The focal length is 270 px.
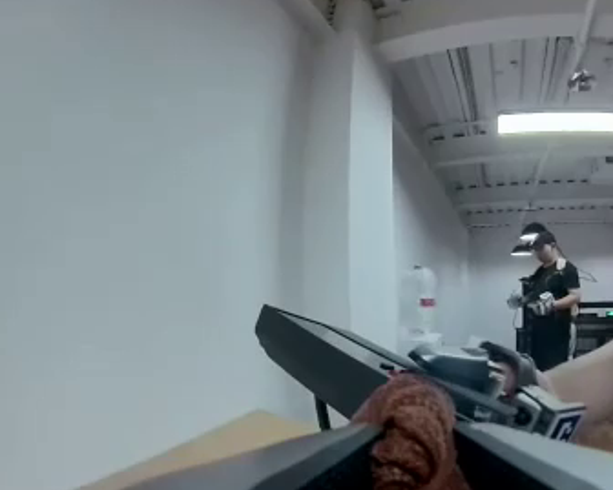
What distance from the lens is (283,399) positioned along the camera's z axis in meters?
1.086

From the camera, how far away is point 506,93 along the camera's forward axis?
6.129 ft

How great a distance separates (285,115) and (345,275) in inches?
31.37

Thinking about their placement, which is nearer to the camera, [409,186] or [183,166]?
[183,166]

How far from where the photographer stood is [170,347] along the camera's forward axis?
79.4cm

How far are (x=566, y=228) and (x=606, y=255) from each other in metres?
0.836

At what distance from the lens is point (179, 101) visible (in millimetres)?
897

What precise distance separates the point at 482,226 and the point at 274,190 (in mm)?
4082

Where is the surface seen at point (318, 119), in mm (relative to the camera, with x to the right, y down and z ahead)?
(33, -606, 1332)

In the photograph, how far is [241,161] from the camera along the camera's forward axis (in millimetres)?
1096

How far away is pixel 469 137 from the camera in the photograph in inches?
102.25

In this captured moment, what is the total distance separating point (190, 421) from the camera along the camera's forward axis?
0.774 metres

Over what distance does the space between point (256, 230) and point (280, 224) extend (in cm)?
13.3

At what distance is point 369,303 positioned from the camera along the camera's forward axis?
1.227 meters

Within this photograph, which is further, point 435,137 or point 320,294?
point 435,137

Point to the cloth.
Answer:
(415,478)

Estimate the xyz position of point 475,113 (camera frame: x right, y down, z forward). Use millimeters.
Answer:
(1511, -1352, 2243)
